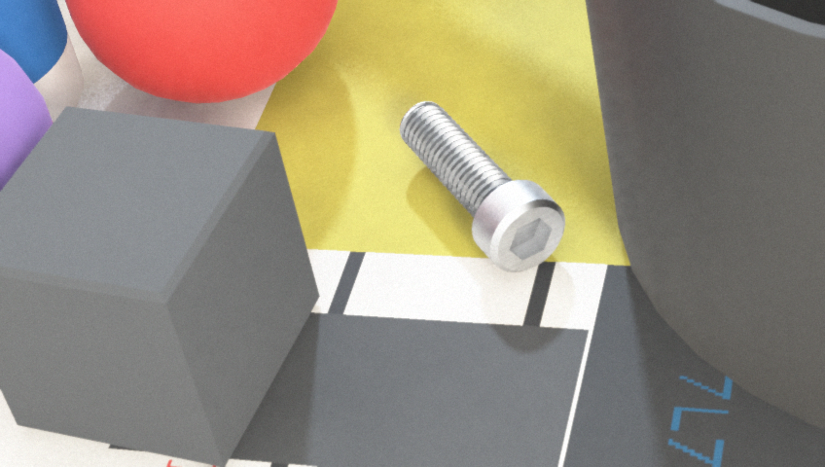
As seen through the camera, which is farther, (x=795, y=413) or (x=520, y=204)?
(x=520, y=204)

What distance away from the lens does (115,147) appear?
352mm

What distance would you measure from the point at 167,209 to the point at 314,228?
0.227 feet

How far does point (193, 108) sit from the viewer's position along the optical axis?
0.441 meters

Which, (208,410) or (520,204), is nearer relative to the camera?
(208,410)

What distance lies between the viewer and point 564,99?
0.420m

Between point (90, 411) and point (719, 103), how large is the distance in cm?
14.2

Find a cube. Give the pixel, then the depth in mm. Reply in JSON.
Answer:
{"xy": [149, 282], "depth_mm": 321}

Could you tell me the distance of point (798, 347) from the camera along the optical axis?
0.322m

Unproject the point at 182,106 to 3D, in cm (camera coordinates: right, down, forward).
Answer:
(-5.8, -3.2, 44.2)

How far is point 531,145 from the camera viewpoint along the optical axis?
0.409m

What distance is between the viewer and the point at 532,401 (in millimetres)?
351

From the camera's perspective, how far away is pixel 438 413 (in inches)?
13.87

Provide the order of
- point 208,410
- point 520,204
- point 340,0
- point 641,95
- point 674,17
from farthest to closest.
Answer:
point 340,0 > point 520,204 > point 208,410 > point 641,95 > point 674,17

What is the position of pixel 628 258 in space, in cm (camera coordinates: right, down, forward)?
(4.6, 0.5, 37.5)

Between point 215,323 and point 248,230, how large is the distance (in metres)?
0.020

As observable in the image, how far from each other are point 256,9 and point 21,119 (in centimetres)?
6.3

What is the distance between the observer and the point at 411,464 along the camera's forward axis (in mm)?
344
